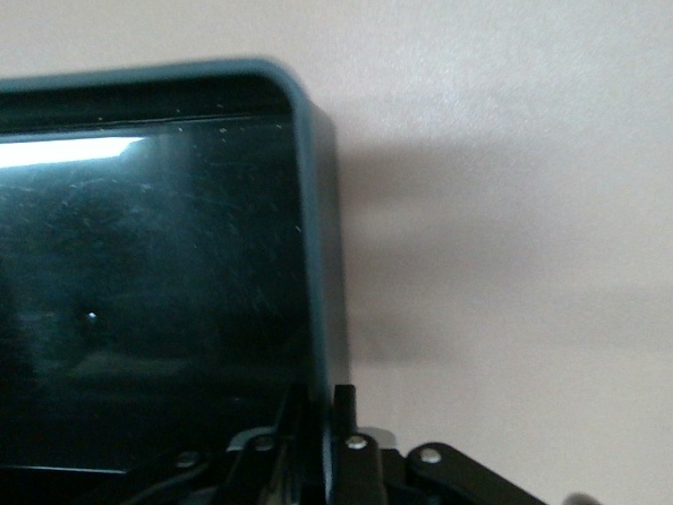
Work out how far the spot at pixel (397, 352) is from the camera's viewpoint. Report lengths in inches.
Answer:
9.7 in.
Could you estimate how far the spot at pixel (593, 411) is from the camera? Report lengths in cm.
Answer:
23.7 cm.
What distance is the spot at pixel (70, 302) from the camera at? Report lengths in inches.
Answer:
10.1 in.
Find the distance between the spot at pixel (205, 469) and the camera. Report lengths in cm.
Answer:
11.0 cm.
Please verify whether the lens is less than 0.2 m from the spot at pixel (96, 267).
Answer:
Nope.
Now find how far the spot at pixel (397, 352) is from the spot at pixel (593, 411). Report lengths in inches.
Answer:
4.4 in.
